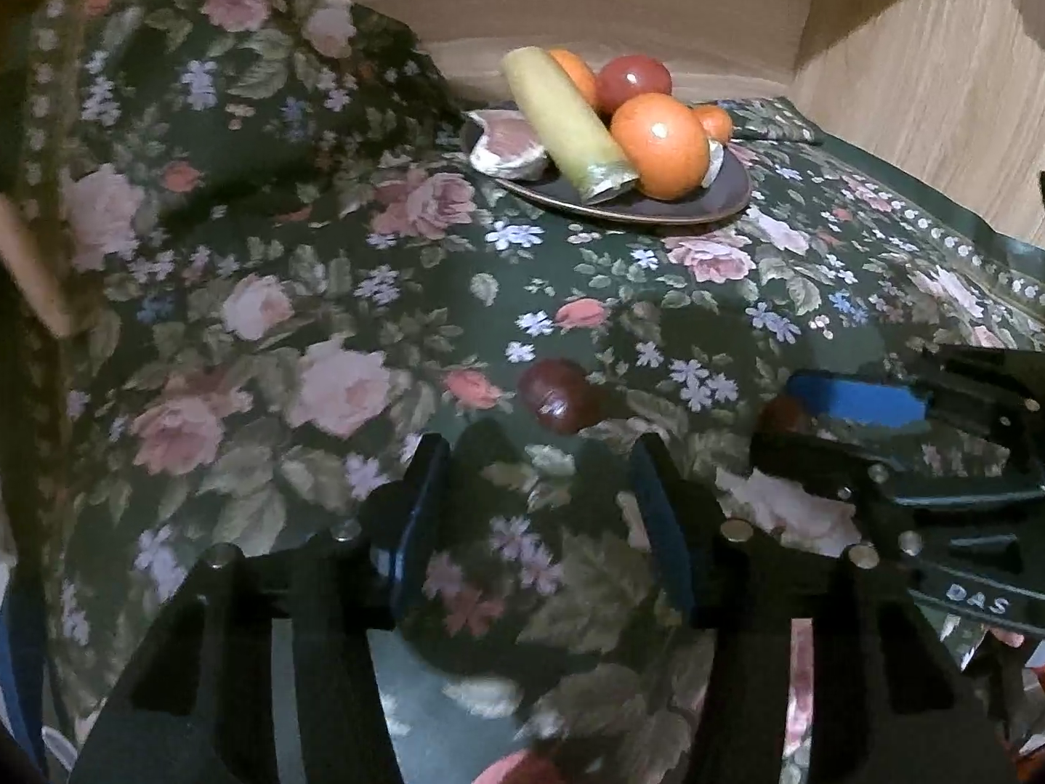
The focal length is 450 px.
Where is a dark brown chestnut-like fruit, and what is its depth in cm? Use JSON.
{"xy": [556, 391], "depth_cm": 14.2}
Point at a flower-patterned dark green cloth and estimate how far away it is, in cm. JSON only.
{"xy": [261, 368], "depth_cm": 14.7}
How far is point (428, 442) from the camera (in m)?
0.111
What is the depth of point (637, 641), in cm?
9.5
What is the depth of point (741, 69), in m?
0.406
